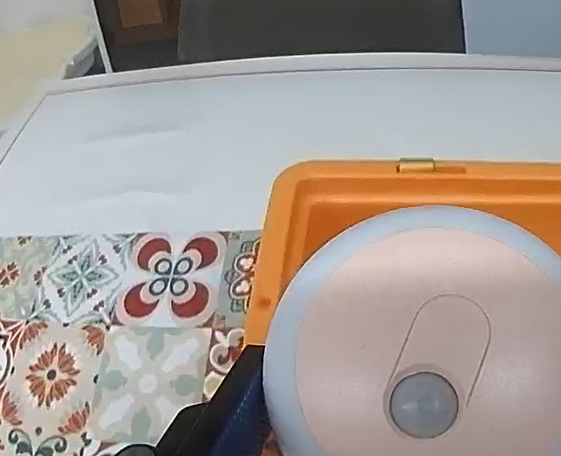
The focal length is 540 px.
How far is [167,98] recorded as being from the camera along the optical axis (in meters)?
0.653

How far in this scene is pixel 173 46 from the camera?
1.303 meters

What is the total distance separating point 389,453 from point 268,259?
18.2cm

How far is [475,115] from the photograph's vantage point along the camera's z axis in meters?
0.548

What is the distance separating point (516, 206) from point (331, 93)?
0.366m

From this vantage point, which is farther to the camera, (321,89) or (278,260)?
(321,89)

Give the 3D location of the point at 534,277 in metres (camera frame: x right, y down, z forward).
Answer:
(0.047, 0.010, 0.092)

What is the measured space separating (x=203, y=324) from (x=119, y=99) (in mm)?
378

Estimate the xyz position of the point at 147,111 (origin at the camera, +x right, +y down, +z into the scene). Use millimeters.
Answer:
(-168, -138, 639)

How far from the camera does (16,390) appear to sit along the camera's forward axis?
401mm

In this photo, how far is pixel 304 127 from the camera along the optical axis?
571mm

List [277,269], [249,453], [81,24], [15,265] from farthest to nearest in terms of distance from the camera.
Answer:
[81,24] > [15,265] > [277,269] > [249,453]

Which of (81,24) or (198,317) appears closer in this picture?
(198,317)

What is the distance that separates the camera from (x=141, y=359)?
15.99 inches

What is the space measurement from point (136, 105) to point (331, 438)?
0.622 m

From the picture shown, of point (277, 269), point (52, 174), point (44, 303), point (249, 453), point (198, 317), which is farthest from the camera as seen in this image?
point (52, 174)

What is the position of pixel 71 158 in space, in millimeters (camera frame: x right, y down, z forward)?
(-252, -77, 598)

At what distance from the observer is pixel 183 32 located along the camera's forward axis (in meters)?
0.688

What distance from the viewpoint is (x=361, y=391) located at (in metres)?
0.091

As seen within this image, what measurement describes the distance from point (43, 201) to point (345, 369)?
0.542 m

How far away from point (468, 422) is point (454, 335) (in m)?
0.016

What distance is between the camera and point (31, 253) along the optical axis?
0.504 meters

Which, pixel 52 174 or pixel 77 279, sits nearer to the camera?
pixel 77 279
